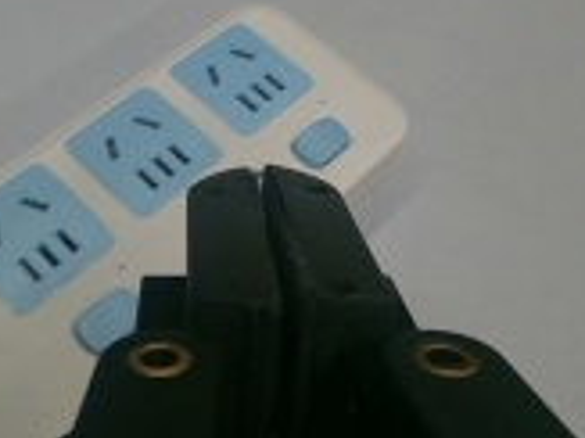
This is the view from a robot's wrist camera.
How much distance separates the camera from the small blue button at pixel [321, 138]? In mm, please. 237 mm
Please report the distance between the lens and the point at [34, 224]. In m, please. 0.203 m
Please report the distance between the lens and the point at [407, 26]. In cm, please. 31.0 cm
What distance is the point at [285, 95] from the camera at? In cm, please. 24.3 cm
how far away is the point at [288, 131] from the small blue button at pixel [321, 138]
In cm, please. 1.0 cm
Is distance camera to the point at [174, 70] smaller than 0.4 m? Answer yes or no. yes
